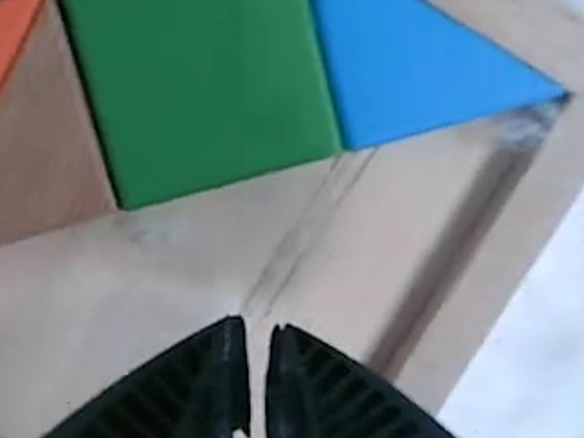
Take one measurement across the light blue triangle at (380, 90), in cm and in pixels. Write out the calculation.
Real span ≈ 2.5 cm
Edges: (348, 144), (432, 7)
Apparent span = sqrt((432 - 348)^2 + (144 - 7)^2) = 161 px
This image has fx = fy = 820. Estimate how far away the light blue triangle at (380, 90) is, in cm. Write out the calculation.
Depth = focal length * real span / apparent span = 820 * 2.5 / 161 = 12.7 cm
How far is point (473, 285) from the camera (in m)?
0.139
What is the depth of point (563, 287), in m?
0.146
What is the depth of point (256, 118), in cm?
13.0
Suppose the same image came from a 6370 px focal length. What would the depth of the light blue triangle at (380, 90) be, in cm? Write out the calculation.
Depth = focal length * real span / apparent span = 6370 * 2.5 / 161 = 98.9 cm
